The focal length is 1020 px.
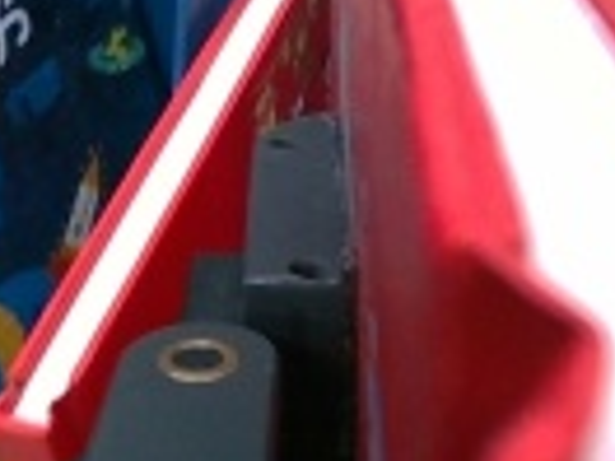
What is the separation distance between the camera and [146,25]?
0.328 metres

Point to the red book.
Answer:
[594,207]

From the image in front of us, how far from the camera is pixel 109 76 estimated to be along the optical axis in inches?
12.29

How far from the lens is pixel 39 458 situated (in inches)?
5.74

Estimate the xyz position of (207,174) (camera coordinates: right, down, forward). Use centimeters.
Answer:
(-1.9, -1.1, 19.4)

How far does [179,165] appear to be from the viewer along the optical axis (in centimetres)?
19.1

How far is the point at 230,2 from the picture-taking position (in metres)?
0.239

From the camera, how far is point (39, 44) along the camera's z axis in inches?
11.01

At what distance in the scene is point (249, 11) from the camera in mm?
233

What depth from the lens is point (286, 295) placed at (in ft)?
0.300
